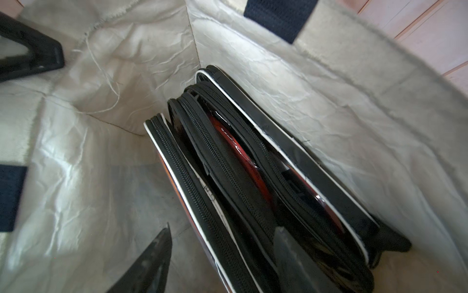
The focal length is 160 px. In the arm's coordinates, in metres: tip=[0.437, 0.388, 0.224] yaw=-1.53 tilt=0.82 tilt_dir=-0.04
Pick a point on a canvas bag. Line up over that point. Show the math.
Canvas bag: pixel (376, 113)
Spot straight below the gripper: (223, 231)
Gap right in the image ≈ 0.083 m
Gap up in the image ≈ 0.064 m
Image right, in the arm's axes = (cos(yaw), sin(yaw)) = (cos(-1.53), sin(-1.53)) = (0.041, -0.999)
Image up, in the arm's axes = (-sin(yaw), cos(yaw)) = (0.999, 0.041)
Move = gap right × image right + gap up × image up = 0.083 × (0.041, -0.999) + 0.064 × (0.999, 0.041) = (0.067, -0.080) m
New position = tip + move = (0.437, 0.388) + (0.067, -0.080) = (0.504, 0.308) m
Distance to move = √(0.067² + (-0.080)²) = 0.104 m
Lined up before the move (within 0.02 m)? 0.104 ≥ 0.02, so no
